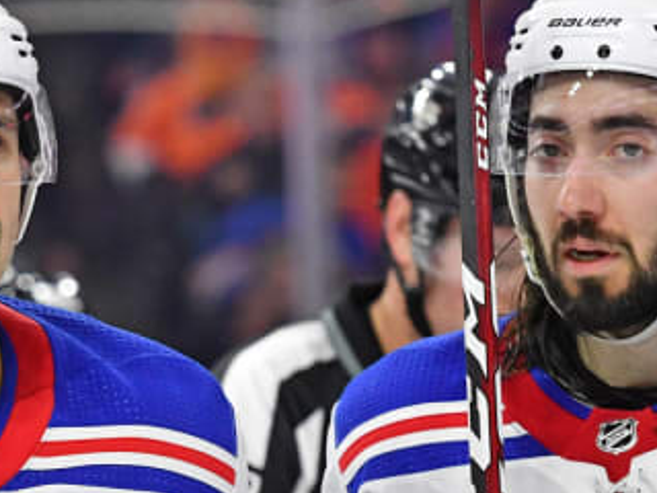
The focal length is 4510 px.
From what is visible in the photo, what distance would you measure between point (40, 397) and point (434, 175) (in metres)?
1.95

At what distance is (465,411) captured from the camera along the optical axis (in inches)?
211

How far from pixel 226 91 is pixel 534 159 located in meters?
6.69

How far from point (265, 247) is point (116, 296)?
0.44 metres

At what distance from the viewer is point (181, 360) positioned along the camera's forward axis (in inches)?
219

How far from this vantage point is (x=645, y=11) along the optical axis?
522 centimetres

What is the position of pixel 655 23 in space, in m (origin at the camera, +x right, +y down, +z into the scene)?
(0.38, -0.26, 5.20)

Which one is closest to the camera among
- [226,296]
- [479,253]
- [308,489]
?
[479,253]

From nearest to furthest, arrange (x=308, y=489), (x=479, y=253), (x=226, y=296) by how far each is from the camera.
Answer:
(x=479, y=253), (x=308, y=489), (x=226, y=296)

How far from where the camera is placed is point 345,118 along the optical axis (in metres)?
11.7

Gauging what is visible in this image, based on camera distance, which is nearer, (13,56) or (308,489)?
(13,56)

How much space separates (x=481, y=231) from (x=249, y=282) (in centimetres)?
678

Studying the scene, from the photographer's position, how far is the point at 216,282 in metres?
11.7

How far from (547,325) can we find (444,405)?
0.16 metres

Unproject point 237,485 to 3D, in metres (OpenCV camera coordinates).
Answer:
(-0.11, 0.29, 5.39)

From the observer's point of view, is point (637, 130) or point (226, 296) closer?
point (637, 130)

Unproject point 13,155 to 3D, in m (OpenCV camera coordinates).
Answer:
(-0.37, -0.11, 5.25)

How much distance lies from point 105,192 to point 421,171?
468 cm

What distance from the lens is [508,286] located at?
18.6 feet

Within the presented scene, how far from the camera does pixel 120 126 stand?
1204cm

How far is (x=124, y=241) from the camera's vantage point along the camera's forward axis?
38.8 feet

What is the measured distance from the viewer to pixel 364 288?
7466 millimetres

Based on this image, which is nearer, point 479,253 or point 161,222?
point 479,253
